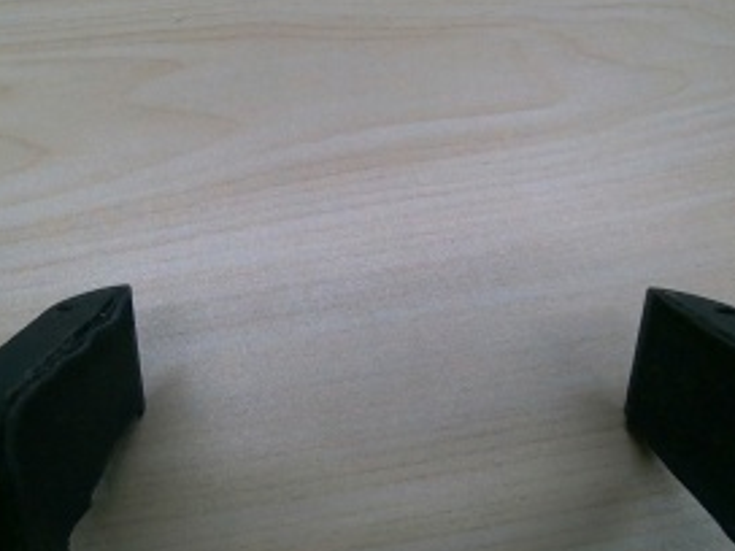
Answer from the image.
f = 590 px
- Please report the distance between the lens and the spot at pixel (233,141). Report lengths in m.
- 0.131 m.
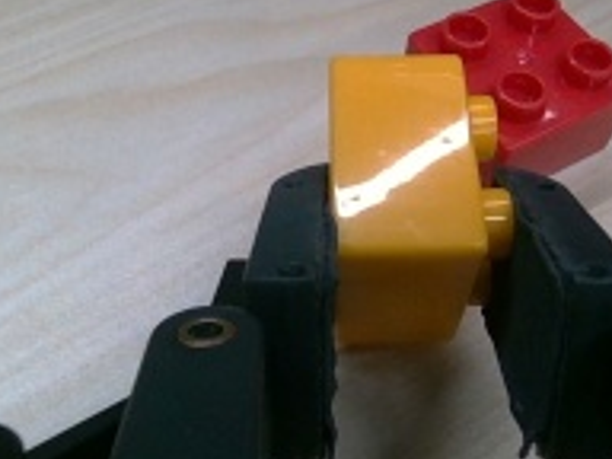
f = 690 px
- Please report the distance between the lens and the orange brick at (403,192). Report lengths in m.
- 0.084 m.
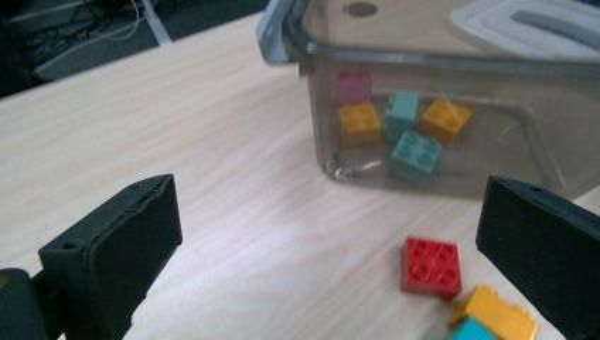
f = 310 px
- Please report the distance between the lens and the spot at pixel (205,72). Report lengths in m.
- 0.365 m.
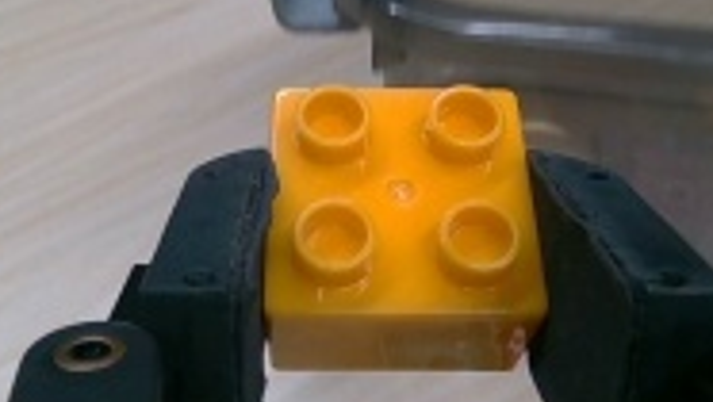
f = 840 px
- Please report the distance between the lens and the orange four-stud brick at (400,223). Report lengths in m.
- 0.099 m.
